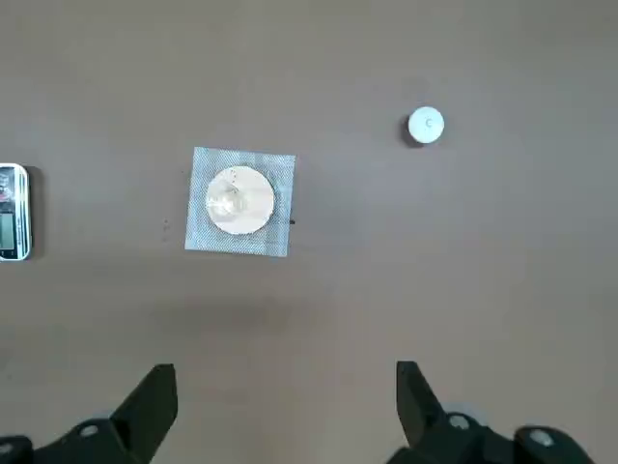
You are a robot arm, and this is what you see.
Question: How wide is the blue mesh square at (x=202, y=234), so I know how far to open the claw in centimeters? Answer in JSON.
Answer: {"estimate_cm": 12.5}

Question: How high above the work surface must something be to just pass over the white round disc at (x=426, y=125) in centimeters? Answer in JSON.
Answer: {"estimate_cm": 3.3}

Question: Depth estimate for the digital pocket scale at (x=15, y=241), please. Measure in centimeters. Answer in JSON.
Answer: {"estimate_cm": 57.1}

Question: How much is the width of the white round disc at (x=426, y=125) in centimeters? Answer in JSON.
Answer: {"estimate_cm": 5.2}

